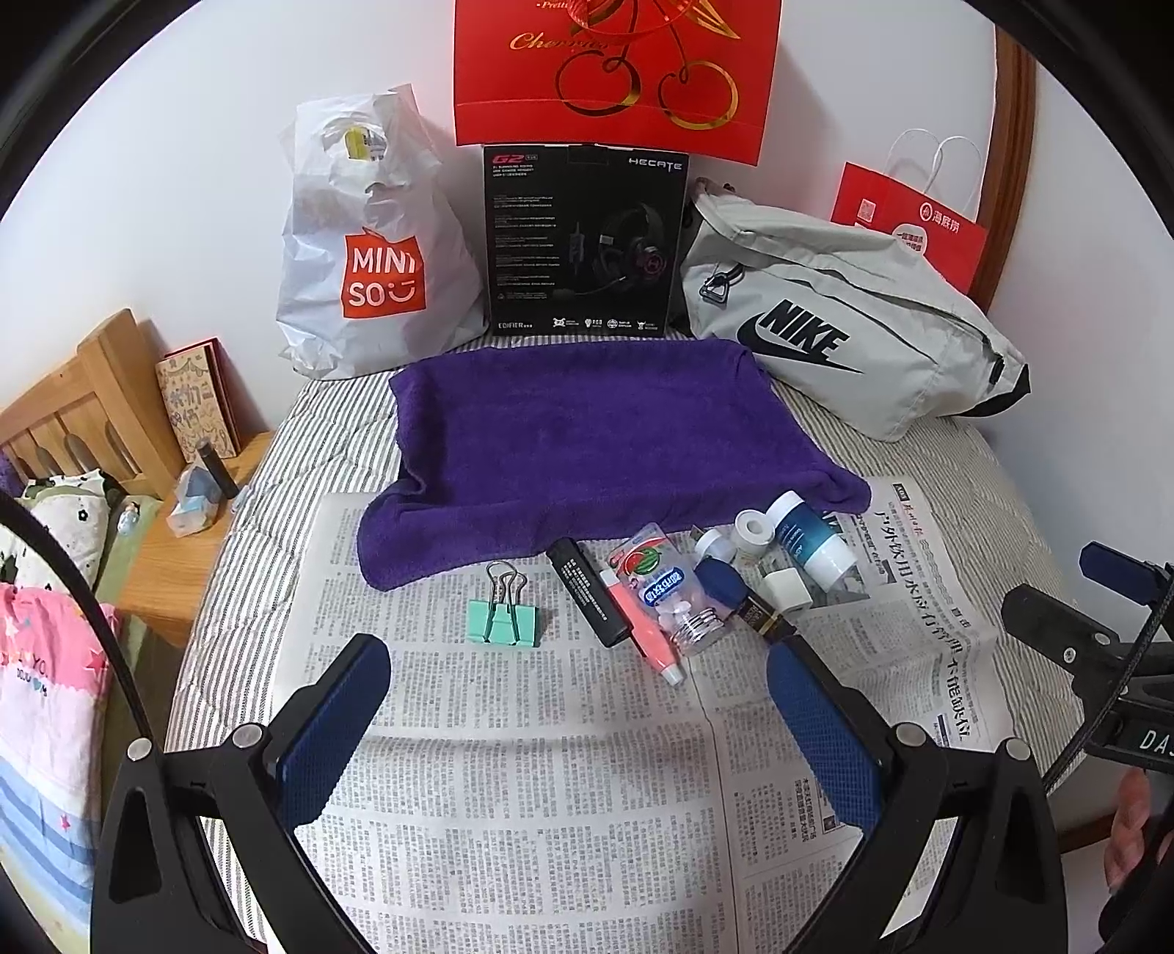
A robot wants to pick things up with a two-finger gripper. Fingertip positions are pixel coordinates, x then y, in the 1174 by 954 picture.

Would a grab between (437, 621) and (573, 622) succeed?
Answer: Yes

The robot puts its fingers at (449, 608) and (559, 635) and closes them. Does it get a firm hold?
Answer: Yes

